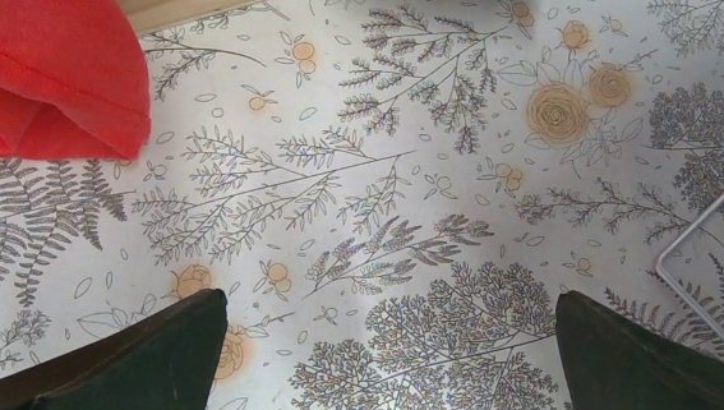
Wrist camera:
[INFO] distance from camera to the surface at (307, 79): 32.6 cm
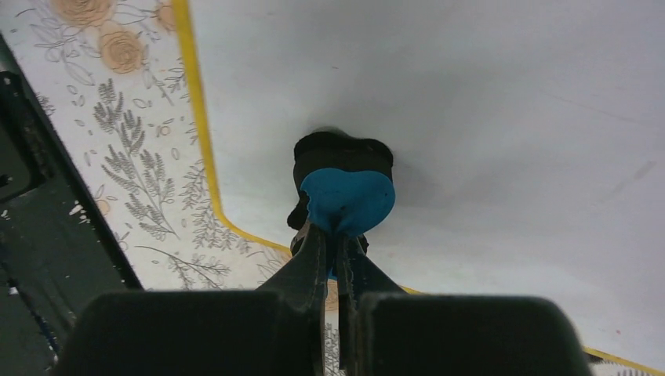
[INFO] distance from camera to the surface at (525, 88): 9.9 cm
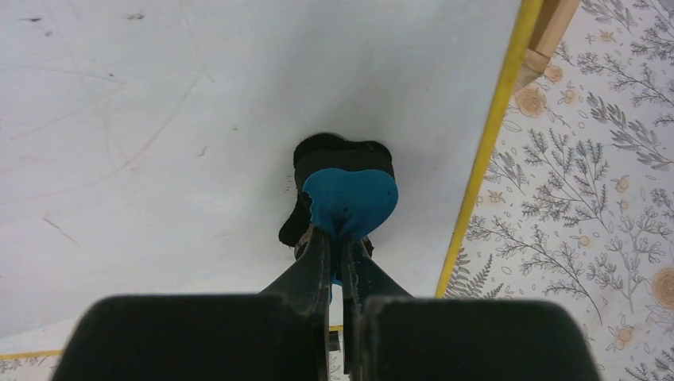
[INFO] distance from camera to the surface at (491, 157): 31.8 cm
